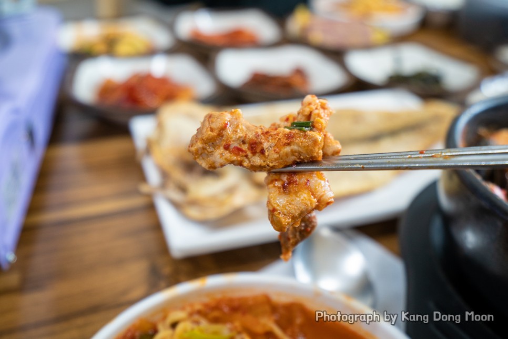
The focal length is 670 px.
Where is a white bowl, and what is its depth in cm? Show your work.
Location: (131, 67)
Endpoints: (68, 87), (207, 72)
Span in the image = sqrt((207 - 68)^2 + (87 - 72)^2) = 140 px
Real span: about 13.0 cm
Depth = focal length * real span / span in the image = 670 * 13.0 / 140 = 62.2 cm
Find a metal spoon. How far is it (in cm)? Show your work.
Location: (333, 265)
Endpoints: (302, 243), (374, 296)
Span in the image = sqrt((374 - 302)^2 + (296 - 243)^2) = 89 px
Real span: about 5.1 cm
Depth = focal length * real span / span in the image = 670 * 5.1 / 89 = 38.4 cm
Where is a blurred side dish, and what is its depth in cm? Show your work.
Location: (332, 31)
Endpoints: (286, 23), (388, 40)
Span in the image = sqrt((388 - 286)^2 + (40 - 23)^2) = 103 px
Real span: about 11.7 cm
Depth = focal length * real span / span in the image = 670 * 11.7 / 103 = 76.1 cm
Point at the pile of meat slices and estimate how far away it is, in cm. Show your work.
Location: (275, 155)
Endpoints: (212, 112), (327, 205)
Span in the image = sqrt((327 - 212)^2 + (205 - 112)^2) = 148 px
Real span: about 6.2 cm
Depth = focal length * real span / span in the image = 670 * 6.2 / 148 = 28.1 cm
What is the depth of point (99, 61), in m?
0.621
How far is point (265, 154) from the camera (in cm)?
28.2
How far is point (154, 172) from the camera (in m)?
0.444
